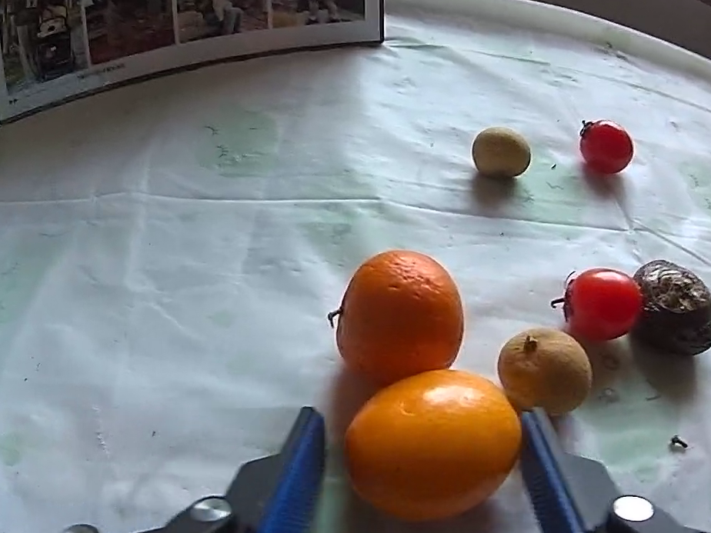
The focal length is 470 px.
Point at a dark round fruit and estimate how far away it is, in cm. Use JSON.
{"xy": [677, 319], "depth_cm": 15.3}
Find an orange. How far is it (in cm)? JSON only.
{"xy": [433, 441], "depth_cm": 9.8}
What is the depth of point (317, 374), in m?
0.14
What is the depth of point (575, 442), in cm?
13.8
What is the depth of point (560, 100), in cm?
28.5
